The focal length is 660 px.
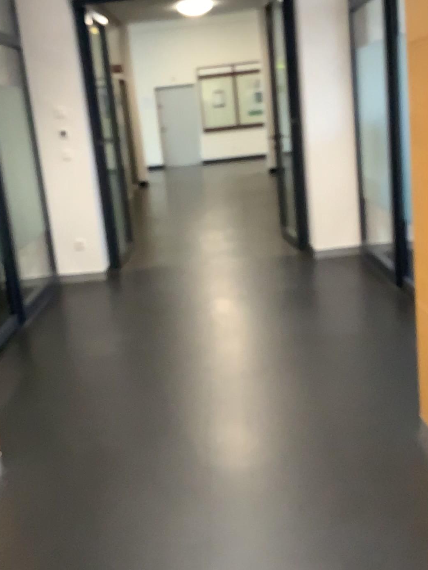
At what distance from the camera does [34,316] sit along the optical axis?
16.1ft

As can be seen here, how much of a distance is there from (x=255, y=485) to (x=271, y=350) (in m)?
1.38

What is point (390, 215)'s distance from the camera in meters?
4.69

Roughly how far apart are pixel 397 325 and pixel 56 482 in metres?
2.25

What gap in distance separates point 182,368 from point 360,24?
2856mm

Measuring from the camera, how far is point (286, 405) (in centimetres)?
319

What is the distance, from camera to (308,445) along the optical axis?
282cm

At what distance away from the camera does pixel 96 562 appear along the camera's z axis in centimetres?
224

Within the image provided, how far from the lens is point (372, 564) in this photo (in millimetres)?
2104

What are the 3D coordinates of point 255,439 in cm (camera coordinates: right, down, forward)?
(18, 66, 291)

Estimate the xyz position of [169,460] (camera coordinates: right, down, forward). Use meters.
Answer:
(-0.18, 0.73, 2.81)

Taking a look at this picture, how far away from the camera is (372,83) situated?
464cm

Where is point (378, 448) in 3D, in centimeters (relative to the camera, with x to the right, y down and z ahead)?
(67, 66, 275)

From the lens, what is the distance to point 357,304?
14.7 ft

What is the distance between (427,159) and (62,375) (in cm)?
242

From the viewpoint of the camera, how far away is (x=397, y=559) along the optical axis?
2121 millimetres
